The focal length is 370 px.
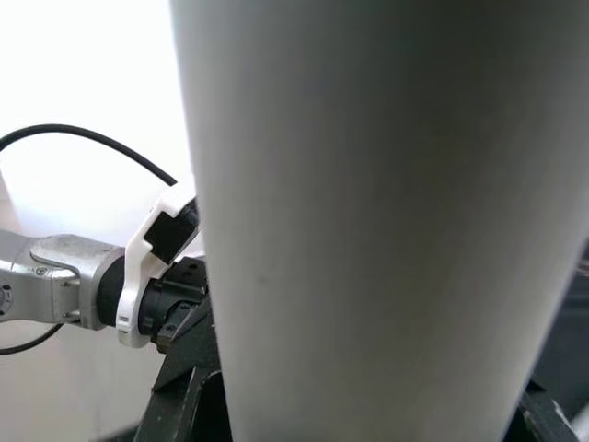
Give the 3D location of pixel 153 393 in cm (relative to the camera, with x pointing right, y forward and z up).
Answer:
(-2.4, 6.1, -3.0)

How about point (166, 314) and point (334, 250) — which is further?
point (166, 314)

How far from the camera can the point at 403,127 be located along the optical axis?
39 millimetres

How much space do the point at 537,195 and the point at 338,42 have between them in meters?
0.029

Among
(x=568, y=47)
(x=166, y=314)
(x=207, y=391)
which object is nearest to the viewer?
(x=568, y=47)

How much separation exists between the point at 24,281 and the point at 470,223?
277 mm

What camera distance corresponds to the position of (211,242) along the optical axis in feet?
0.182

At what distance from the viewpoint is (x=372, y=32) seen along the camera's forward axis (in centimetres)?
3.7

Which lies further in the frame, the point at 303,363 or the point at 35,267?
the point at 35,267

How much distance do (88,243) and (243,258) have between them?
0.825ft

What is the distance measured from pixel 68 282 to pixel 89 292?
0.050 ft

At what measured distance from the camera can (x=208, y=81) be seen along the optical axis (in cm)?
4.5

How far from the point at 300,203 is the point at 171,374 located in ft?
0.135

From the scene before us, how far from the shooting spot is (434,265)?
44 mm

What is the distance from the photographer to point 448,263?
4.4 cm

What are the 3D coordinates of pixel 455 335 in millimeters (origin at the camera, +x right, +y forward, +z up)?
(21, 49, -16)

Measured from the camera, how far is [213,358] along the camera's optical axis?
0.216 ft

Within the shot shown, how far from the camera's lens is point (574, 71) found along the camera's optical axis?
3.9 centimetres

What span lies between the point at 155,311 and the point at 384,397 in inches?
8.21

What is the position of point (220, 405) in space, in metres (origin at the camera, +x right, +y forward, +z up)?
(-0.013, 0.063, -0.033)

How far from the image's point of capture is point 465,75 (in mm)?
38

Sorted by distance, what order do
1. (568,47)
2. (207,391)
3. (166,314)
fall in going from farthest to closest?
(166,314) > (207,391) > (568,47)

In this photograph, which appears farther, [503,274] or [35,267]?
[35,267]
